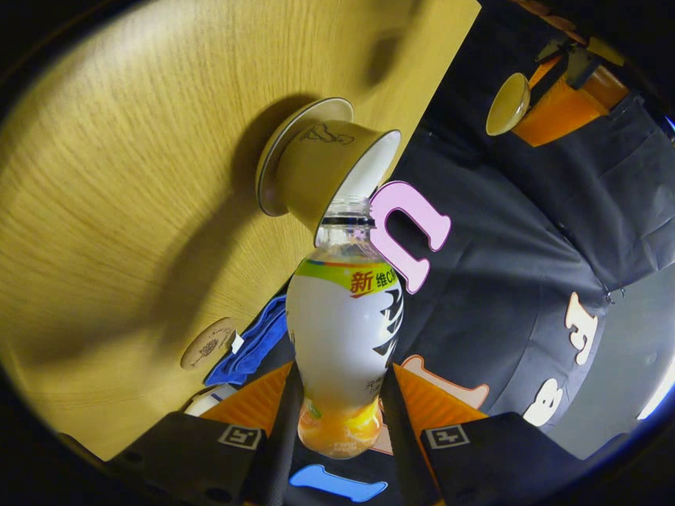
(1) Work out how far the surface at x=372, y=405 is from the camera's viewpoint. In centimeters, please. Number only.
Solution: 13.1
(2) Quick one: depth of the teacup seen at x=335, y=170? In centimeters, please. Number only.
Solution: 8.8
(3) I want to know how far the surface at x=336, y=166 is from the camera. In centimeters, please. Number only.
Solution: 8.8
(4) distance from camera to the surface at x=225, y=170? In centimeters, please. Number only.
Solution: 9.5
(5) The surface at x=476, y=87 vs the surface at x=418, y=179: is the first one nearer the camera?
Solution: Yes
(6) Range to the surface at x=358, y=144? In centimeters, please. Number only.
Solution: 8.6
(7) How far away from the viewer does the surface at x=209, y=170 sit? In centimeters, please. Number only.
Solution: 8.7
(8) What's the length of the vector from the teacup seen at x=335, y=170 to the surface at x=476, y=87? In centimeters, please. Number only.
Solution: 71.4
